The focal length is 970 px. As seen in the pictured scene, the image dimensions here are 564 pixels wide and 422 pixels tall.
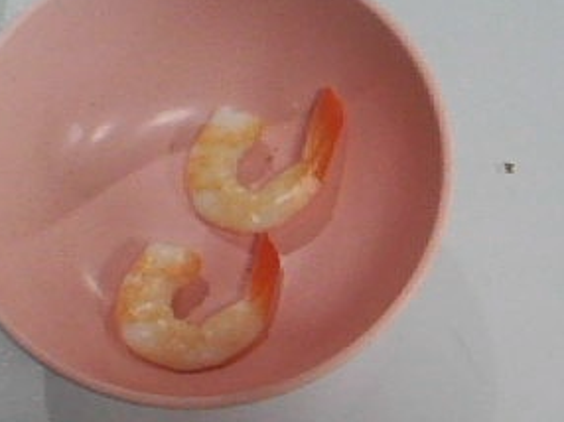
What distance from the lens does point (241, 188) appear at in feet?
0.996

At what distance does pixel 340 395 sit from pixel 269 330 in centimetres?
3.1

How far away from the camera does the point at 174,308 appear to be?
0.287 m

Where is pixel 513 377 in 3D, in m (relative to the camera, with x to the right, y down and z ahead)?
(0.069, 0.050, 0.300)

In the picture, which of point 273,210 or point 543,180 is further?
point 543,180

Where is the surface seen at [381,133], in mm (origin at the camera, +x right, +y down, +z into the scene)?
(29, -23, 288)

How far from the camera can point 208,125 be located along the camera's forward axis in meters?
0.312

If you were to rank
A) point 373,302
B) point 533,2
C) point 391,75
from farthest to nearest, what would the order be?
point 533,2 > point 391,75 > point 373,302

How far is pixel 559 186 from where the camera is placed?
32.4 centimetres

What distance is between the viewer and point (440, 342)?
30.4cm

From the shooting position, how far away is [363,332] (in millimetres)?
240

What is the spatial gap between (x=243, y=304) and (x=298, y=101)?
2.64 inches

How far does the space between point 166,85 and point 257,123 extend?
0.103 feet

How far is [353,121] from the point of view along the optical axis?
298 millimetres

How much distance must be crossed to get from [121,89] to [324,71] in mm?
63

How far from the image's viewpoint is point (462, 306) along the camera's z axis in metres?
0.308

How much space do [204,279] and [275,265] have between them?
22mm

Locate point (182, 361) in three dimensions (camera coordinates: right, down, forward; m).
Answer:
(-0.029, 0.043, 0.277)

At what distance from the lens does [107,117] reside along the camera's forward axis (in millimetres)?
304

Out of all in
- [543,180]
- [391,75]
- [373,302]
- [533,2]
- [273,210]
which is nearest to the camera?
[373,302]

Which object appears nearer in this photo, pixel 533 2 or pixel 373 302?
pixel 373 302

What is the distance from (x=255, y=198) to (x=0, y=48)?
8.9cm

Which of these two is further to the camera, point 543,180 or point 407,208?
point 543,180
